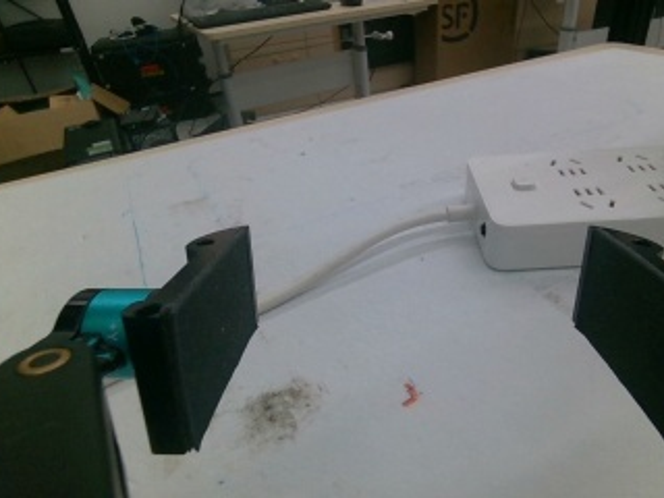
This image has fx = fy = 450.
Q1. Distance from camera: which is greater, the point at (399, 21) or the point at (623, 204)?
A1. the point at (399, 21)

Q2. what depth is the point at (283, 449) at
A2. about 173 mm

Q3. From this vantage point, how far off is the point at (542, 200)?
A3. about 237 mm

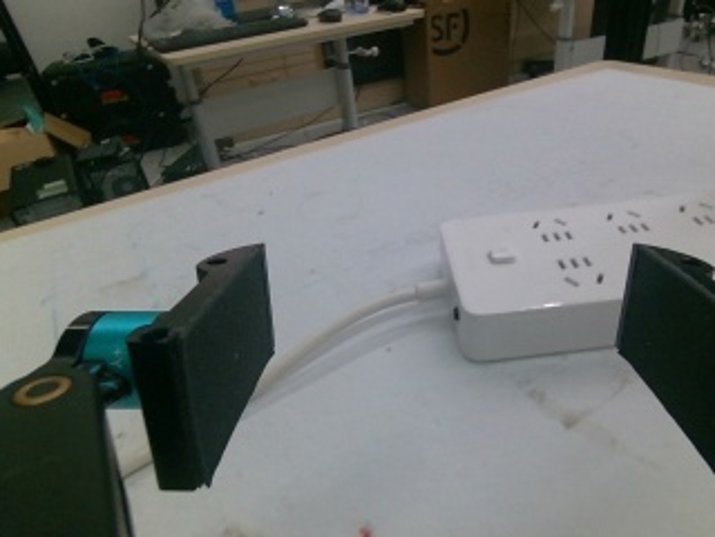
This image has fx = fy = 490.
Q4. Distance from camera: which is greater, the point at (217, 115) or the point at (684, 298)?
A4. the point at (217, 115)

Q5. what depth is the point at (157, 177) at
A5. about 2282 mm

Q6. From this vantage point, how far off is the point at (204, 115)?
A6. about 1721 mm

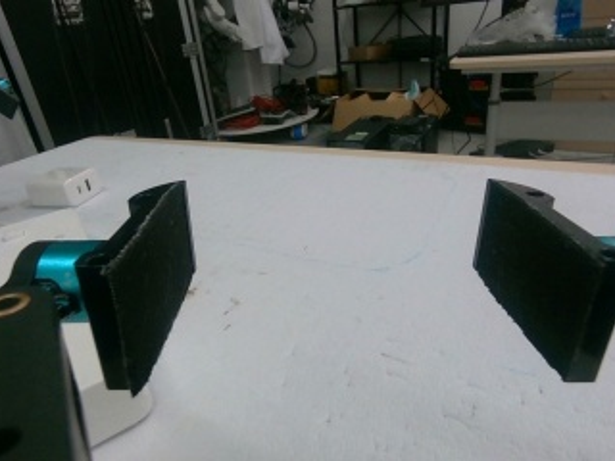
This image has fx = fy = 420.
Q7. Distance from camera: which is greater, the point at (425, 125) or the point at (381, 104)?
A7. the point at (381, 104)

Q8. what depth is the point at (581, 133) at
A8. about 1590 mm

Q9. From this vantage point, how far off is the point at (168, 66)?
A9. about 2278 mm

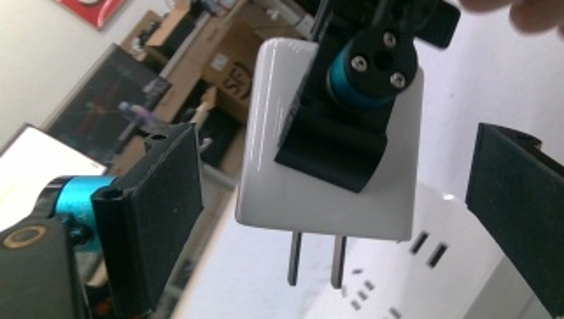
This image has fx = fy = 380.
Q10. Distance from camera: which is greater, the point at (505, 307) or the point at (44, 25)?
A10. the point at (44, 25)

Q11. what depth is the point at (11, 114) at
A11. about 2862 mm

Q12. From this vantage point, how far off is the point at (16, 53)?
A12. about 2904 mm

